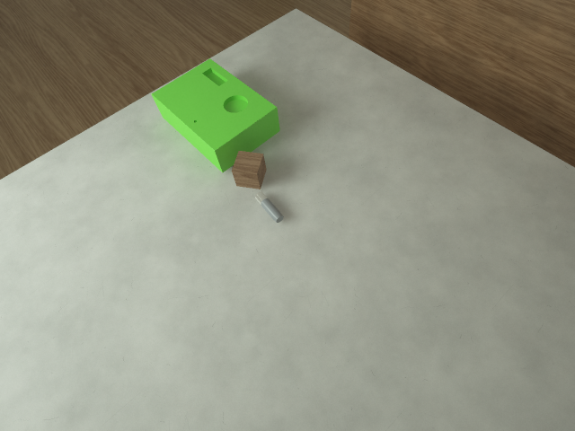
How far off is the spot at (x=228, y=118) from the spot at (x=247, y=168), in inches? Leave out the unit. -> 3
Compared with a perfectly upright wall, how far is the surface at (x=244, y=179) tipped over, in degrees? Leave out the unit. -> 0
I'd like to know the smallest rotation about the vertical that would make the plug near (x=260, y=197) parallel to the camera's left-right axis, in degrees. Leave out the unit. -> 53
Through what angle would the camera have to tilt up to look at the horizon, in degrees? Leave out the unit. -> 59
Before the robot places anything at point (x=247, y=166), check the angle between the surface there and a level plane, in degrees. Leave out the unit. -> 0
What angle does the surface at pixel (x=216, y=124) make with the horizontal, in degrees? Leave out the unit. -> 0
